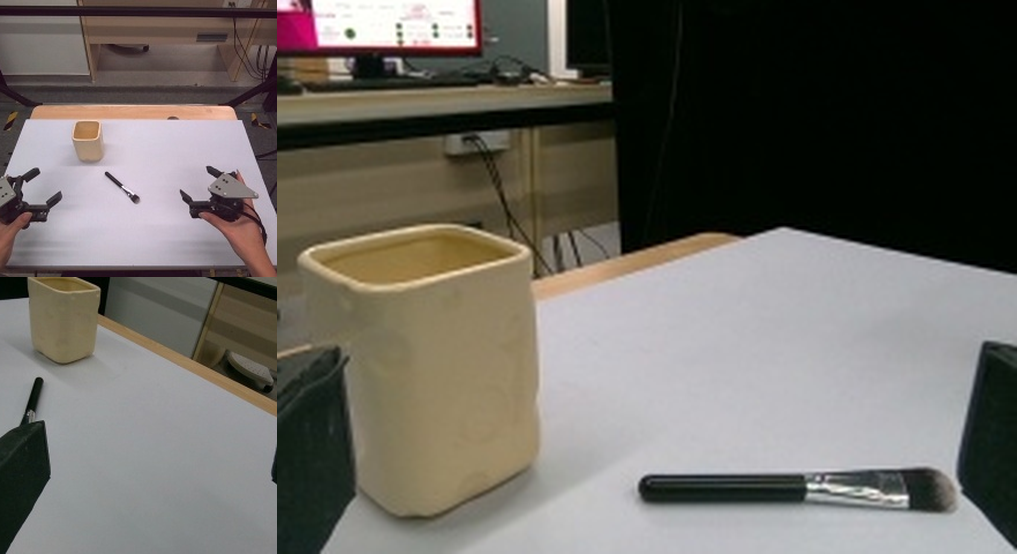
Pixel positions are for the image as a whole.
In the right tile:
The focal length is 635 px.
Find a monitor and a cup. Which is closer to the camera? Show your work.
Monitor: pixel (363, 13), depth ≈ 168.6 cm
Cup: pixel (423, 363), depth ≈ 24.3 cm
Depths: 24.3 < 168.6
Closer: cup
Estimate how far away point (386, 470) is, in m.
0.26
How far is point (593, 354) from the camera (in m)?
0.43
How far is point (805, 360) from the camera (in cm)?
42.1
